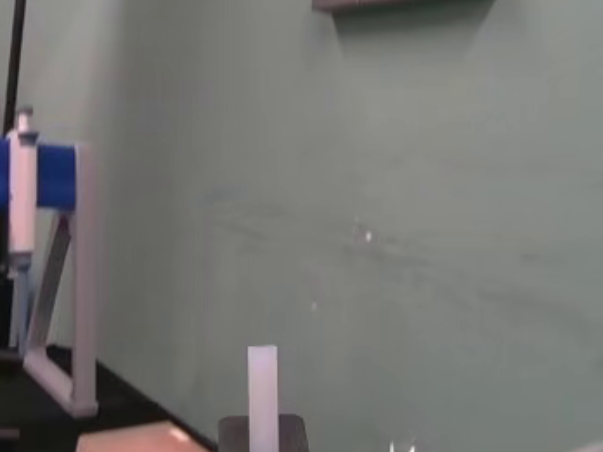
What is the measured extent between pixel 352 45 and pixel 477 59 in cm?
19.6

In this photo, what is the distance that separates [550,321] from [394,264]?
204mm

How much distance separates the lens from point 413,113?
843 mm

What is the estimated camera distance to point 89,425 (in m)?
0.67

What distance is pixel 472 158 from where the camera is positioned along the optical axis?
78.1 centimetres

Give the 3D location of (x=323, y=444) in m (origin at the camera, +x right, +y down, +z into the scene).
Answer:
(0.027, 0.296, 0.952)

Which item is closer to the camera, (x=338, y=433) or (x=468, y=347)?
(x=468, y=347)

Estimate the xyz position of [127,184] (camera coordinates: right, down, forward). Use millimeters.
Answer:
(-361, -86, 1383)

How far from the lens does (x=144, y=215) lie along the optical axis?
133.0cm

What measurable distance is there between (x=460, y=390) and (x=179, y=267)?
1.974 feet

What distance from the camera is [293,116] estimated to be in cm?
100.3

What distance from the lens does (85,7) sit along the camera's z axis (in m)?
1.55

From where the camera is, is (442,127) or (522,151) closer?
(522,151)

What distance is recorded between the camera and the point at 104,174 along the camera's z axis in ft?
4.79

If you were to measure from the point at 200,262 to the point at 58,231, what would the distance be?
457mm

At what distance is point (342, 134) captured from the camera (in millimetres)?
930

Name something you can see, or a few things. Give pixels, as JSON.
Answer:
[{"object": "thin translucent whitish stirring rod", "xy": [260, 407]}]

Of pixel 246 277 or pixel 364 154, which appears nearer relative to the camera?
pixel 364 154
